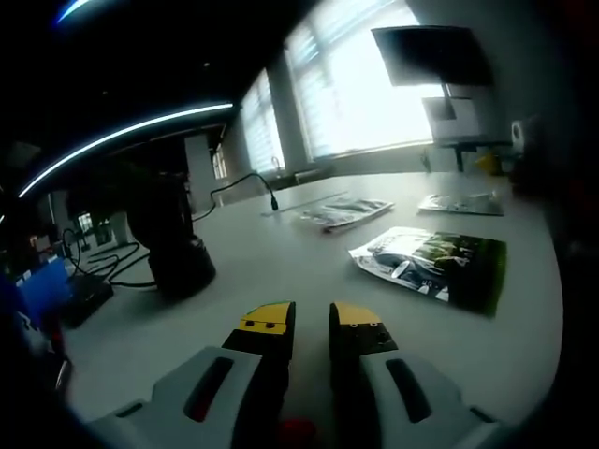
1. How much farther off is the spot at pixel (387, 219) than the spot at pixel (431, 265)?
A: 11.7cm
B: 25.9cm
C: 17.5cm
C
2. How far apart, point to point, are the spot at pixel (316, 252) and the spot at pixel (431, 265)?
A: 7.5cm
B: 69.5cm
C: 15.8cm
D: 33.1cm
C
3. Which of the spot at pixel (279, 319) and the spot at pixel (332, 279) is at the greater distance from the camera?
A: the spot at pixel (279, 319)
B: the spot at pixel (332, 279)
B
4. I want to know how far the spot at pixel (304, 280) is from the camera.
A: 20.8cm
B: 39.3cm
A
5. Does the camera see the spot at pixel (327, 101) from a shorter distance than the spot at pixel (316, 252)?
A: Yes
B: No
B
